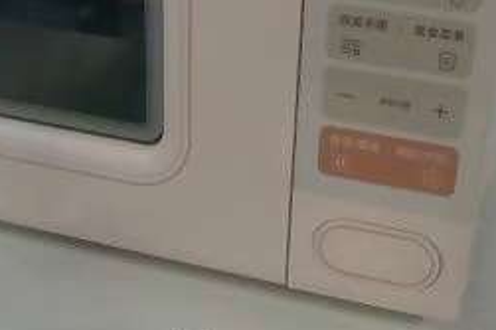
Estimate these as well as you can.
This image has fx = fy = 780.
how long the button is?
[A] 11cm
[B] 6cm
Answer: B
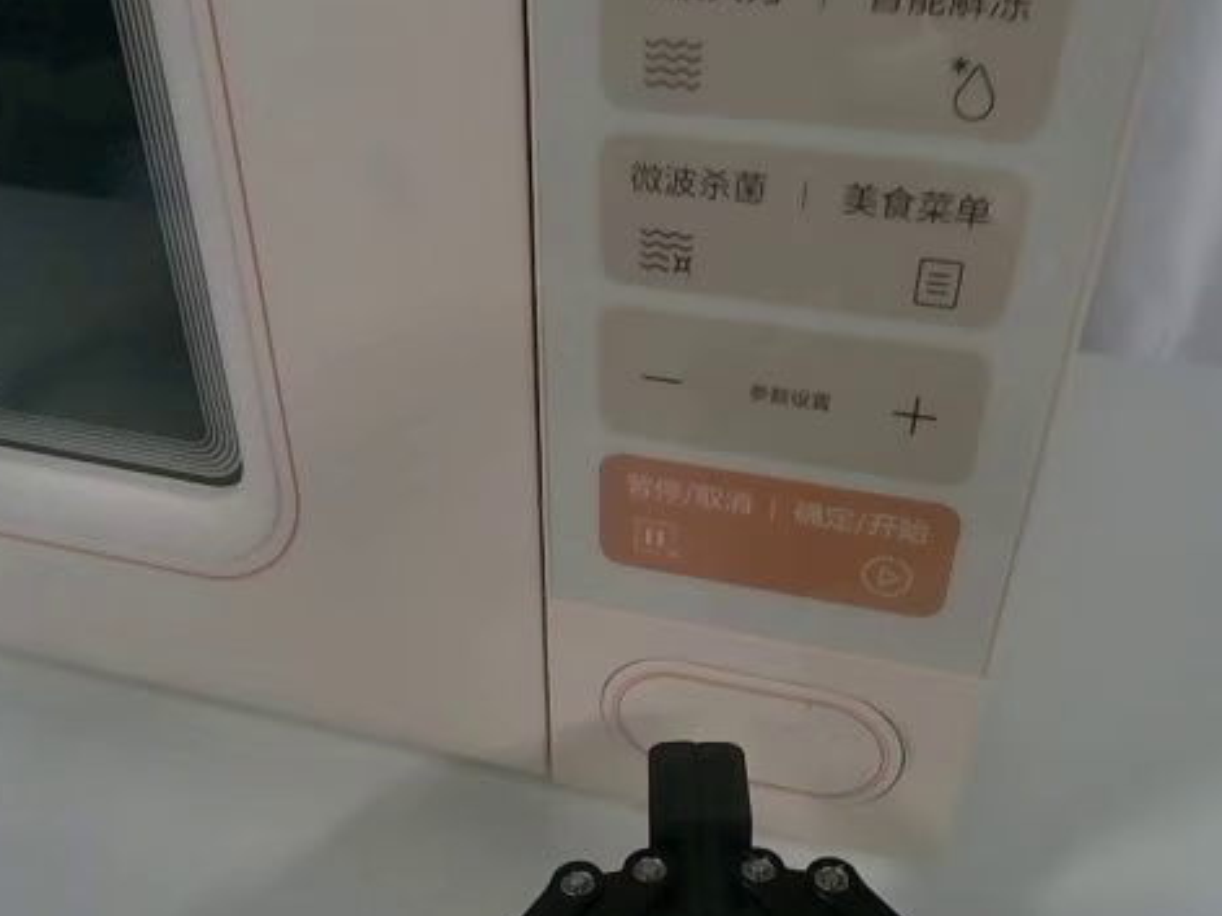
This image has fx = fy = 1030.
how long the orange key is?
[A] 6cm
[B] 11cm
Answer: A
